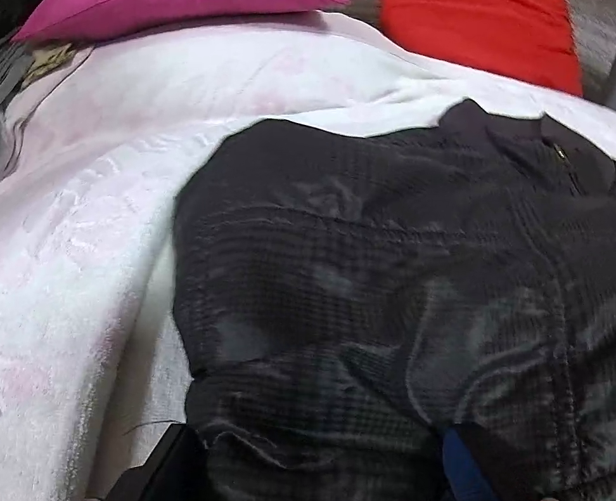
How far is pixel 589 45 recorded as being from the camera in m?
0.659

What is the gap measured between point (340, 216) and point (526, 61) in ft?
2.112

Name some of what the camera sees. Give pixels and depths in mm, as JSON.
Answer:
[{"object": "white textured bedspread", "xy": [2, 304], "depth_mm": 193}, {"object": "dark quilted shiny jacket", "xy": [478, 297], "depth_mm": 120}]

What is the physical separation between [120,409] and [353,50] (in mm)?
418

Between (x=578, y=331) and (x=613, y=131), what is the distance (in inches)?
19.63

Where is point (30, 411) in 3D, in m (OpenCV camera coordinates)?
(-0.132, 0.068, 0.138)

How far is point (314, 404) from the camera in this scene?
0.102 metres

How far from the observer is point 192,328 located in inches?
4.82

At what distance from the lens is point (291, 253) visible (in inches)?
5.17

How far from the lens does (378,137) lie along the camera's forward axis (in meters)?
0.274

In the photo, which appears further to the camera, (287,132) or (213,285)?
(287,132)

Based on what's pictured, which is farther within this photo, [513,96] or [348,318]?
[513,96]

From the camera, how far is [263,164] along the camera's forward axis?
0.156 m

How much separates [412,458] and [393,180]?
0.354ft

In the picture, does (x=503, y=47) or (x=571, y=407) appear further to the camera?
(x=503, y=47)

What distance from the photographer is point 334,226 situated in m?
0.140

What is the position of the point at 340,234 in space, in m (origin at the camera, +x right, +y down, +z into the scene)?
(0.011, -0.006, 0.138)

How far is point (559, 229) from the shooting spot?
147 mm
